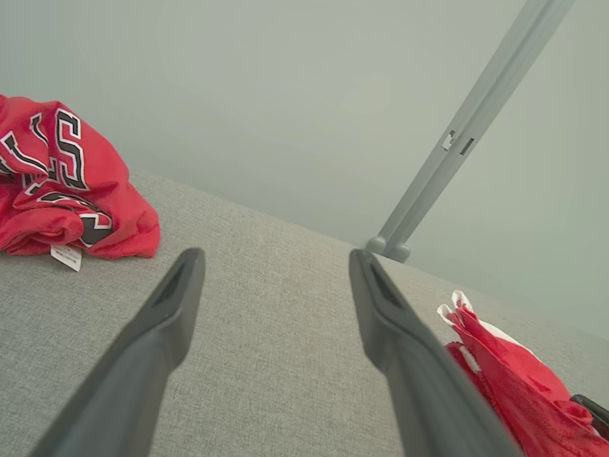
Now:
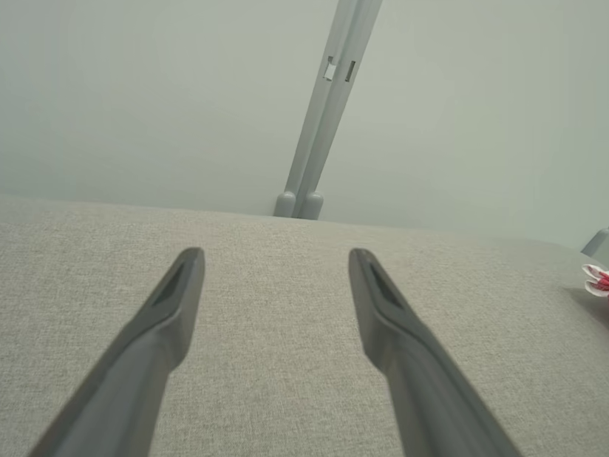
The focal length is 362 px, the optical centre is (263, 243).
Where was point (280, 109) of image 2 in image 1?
[395, 165]
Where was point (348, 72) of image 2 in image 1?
[465, 146]
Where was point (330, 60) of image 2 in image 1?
[452, 134]
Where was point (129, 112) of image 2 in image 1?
[270, 141]
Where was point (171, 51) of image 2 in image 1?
[319, 100]
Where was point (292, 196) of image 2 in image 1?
[383, 241]
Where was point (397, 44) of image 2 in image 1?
[516, 132]
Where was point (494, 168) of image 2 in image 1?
[587, 266]
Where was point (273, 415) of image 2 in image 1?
[376, 393]
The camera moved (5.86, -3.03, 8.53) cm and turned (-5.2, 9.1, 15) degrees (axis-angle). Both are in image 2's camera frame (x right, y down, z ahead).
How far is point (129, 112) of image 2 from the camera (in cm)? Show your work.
Same point in image 1: (270, 141)
Lens distortion: small
Without the rotation = (270, 141) rotated by (5.2, -9.1, -15) degrees = (180, 112)
Shift in x = 180 - 129 = 51 px
Pixels from centre = 180 - 263 = -83 px
Depth = (focal length · move right - pixels from centre · move ahead) / shift = (362 · 5.86 - (-83) · 8.53) / 51 = (2121.32 - (-707.99)) / 51 = 2829.31 / 51 = 55.5 cm
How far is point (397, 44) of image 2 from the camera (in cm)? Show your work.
Same point in image 1: (516, 132)
Lens distortion: too large to triangulate
Estimated depth ≈ 56.7 cm
